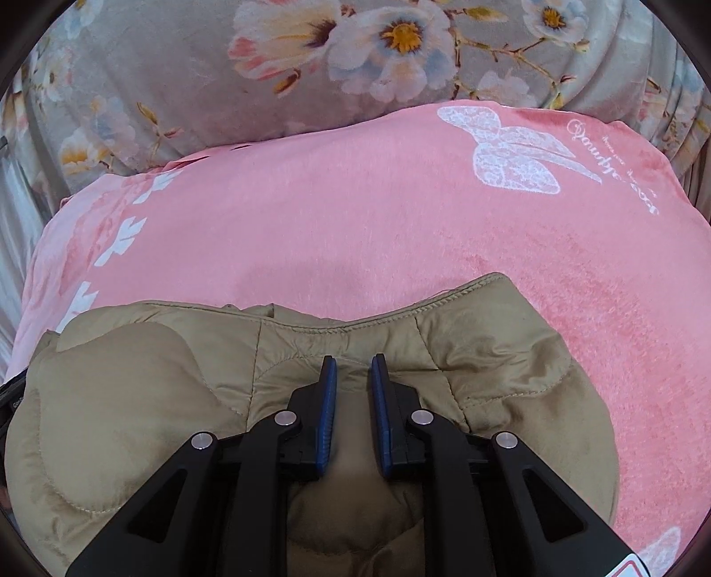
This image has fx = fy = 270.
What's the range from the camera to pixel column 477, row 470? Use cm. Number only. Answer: 6.3
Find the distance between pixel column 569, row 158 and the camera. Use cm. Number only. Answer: 28.2
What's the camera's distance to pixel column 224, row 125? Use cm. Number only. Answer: 39.3
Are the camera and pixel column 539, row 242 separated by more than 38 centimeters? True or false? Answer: False.
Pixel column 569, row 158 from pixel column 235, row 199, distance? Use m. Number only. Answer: 0.474
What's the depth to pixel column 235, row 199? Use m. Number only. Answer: 0.296
